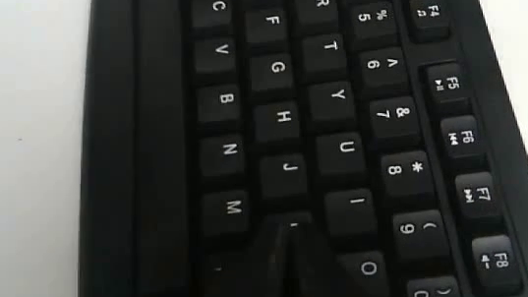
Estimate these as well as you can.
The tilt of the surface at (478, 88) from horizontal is 8°.
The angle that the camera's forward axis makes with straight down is 21°.
